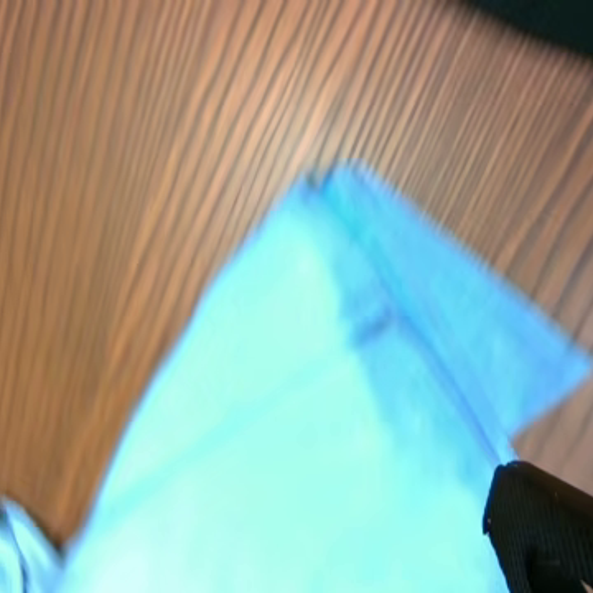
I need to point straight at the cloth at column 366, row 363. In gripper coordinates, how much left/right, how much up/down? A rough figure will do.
Right 6 cm; down 7 cm.
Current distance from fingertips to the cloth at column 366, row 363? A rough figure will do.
17 cm.
